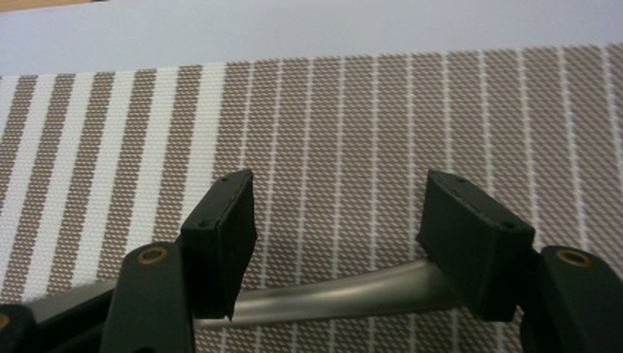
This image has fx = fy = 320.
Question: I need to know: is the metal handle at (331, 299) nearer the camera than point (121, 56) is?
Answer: yes

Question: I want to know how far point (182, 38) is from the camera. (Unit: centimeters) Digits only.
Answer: 14.7

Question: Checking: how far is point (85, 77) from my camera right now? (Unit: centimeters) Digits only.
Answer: 15.3

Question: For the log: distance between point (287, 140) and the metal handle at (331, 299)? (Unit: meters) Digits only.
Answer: 0.061

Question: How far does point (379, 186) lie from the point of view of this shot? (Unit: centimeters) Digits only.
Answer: 11.4

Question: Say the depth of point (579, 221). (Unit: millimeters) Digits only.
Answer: 100

